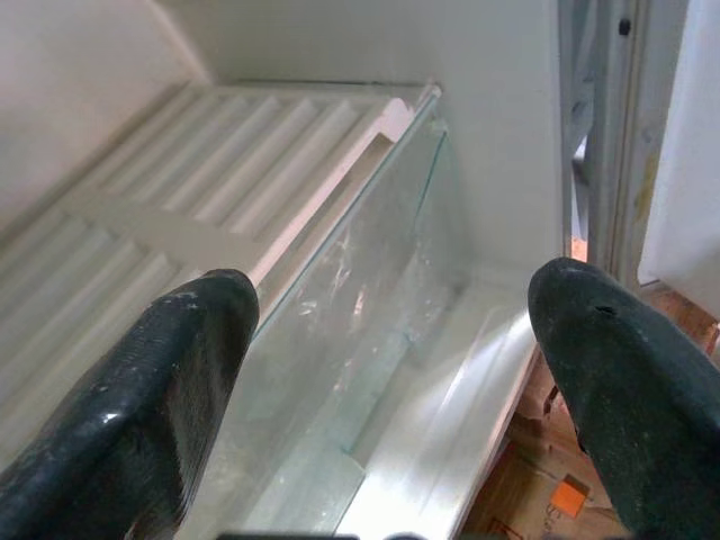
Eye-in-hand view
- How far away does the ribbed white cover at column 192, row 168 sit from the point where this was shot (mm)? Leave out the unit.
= 320
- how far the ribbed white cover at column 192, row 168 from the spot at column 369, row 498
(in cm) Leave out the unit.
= 29.4
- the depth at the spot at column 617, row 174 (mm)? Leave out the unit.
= 324
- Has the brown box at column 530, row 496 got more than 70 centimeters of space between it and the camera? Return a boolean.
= false
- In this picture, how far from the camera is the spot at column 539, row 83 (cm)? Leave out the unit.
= 29.1
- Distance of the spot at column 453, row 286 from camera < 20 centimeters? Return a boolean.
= false
